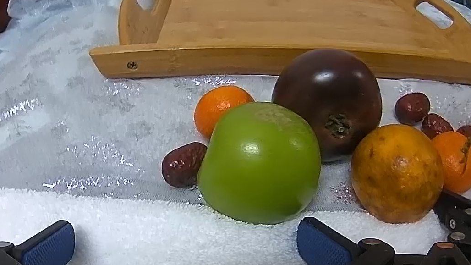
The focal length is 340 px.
From this vantage point, how far off is the wooden tray, in cm? No need to be exact. 32 centimeters
Not the length, the width: how wide is the green apple, in cm? No need to be exact. 5 centimeters
Find the depth of the dark purple round fruit at x=328, y=87. Measure in cm. No need to be exact. 16 centimeters
